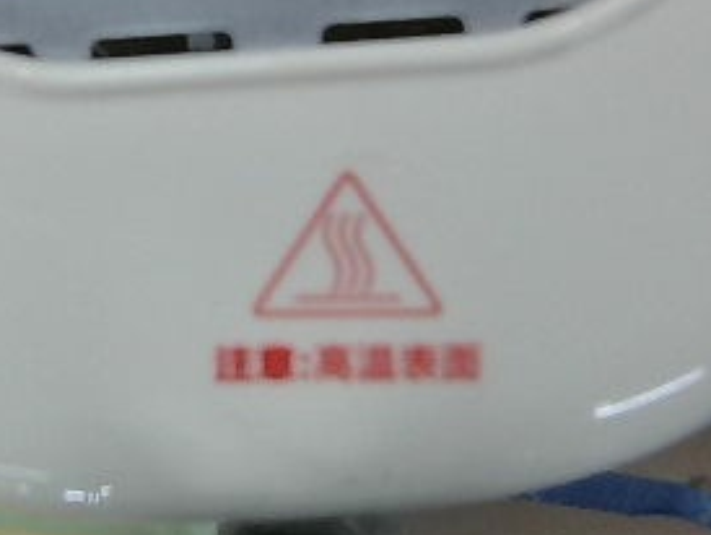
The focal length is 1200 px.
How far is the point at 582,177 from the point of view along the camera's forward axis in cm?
11.5

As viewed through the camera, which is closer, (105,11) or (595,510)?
(105,11)

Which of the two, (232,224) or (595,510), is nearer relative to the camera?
(232,224)

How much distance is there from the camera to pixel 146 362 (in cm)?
11.3

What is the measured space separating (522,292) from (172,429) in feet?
0.117

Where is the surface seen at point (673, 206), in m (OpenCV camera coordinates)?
(0.030, -0.006, 0.117)

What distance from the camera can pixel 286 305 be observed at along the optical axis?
0.113 m

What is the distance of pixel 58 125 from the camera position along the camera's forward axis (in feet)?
0.354

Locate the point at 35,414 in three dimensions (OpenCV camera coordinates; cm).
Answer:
(-3.1, 1.4, 11.5)

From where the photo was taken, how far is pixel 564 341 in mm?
118

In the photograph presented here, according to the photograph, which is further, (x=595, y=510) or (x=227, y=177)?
(x=595, y=510)

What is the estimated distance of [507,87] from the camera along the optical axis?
0.112 m

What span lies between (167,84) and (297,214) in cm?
1.7

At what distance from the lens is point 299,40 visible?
112 mm

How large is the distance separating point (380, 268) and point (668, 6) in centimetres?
3.6

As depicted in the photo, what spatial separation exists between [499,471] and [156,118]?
0.049 metres

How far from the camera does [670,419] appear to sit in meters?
0.125

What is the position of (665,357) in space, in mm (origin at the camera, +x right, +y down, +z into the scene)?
(30, 8, 121)

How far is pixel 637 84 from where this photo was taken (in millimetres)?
114

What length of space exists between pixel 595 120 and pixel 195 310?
0.041 metres

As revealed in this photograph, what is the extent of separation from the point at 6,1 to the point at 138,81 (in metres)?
0.015
